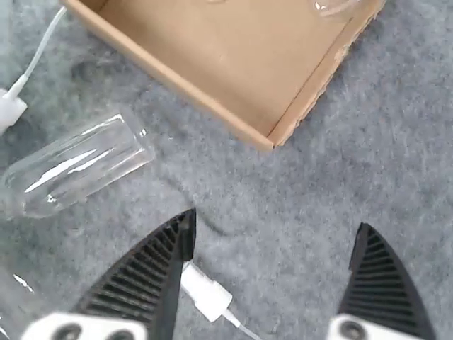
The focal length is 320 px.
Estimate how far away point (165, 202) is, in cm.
23.6
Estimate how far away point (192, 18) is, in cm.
23.9
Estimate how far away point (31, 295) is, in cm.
23.7
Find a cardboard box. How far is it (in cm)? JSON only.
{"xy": [255, 60], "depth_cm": 24.0}
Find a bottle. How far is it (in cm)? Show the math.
Position in the image: (54, 178)
Edges: (56, 141), (85, 197)
Apparent size = sqrt((85 - 56)^2 + (197 - 141)^2) = 63 px
Actual size: about 4.6 cm
Depth = focal length * actual size / apparent size = 320 * 4.6 / 63 = 23.4 cm
